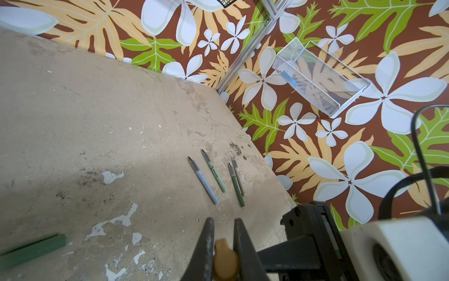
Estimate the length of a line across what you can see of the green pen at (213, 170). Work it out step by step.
Real span ≈ 12.0 cm
Opposite edges: (202, 149), (225, 192)
Span in pixels = sqrt((225 - 202)^2 + (192 - 149)^2) = 49 px
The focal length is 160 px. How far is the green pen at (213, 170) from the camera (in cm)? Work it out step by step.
Distance from the camera = focal length * real span / span in pixels = 160 * 12.0 / 49 = 39.2 cm
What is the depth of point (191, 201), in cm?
31.9
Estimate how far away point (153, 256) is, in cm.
22.7
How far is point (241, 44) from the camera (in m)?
0.717
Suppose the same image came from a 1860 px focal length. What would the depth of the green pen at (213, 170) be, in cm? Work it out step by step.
Distance from the camera = focal length * real span / span in pixels = 1860 * 12.0 / 49 = 455.5 cm
